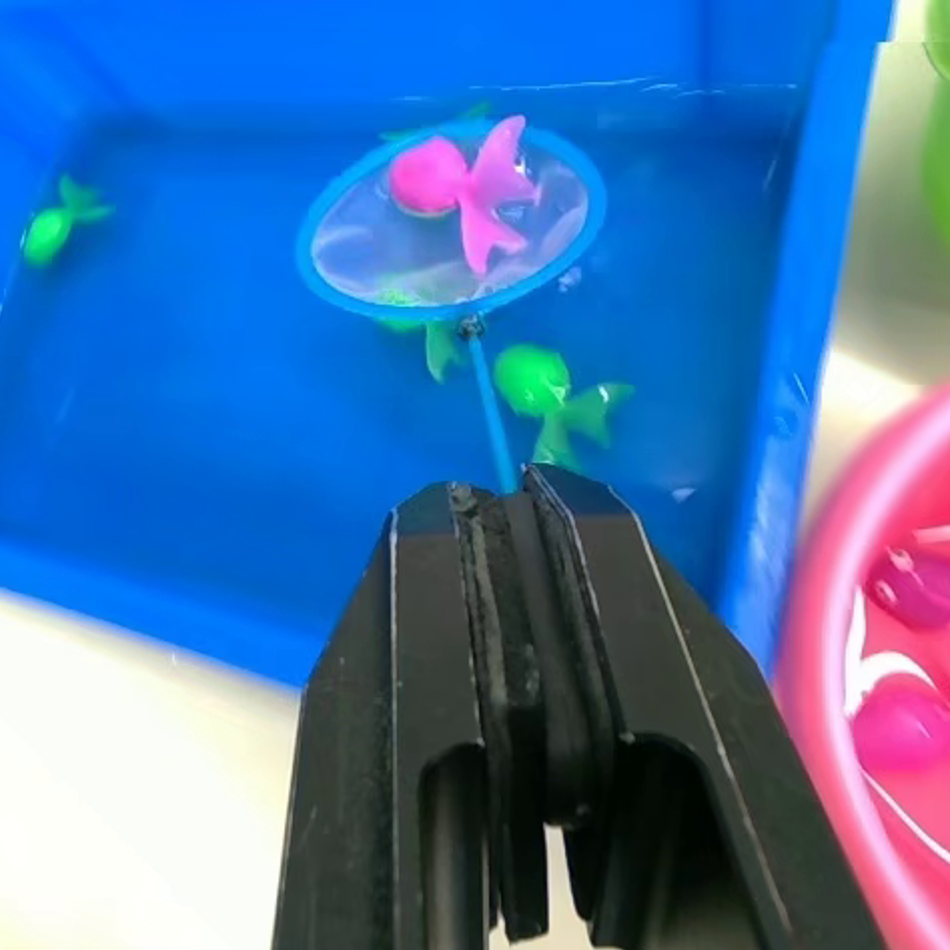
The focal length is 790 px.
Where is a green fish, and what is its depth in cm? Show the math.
Location: (47, 235)
Opposite edges: (22, 251), (92, 191)
Apparent size = √((92 - 22)² + (251 - 191)²) = 92 px
True size ≈ 3.4 cm
Distance from the camera = focal length × true size / apparent size = 790 × 3.4 / 92 = 29.2 cm
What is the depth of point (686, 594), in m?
0.065
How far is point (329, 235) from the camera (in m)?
0.206
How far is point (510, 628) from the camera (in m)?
0.065
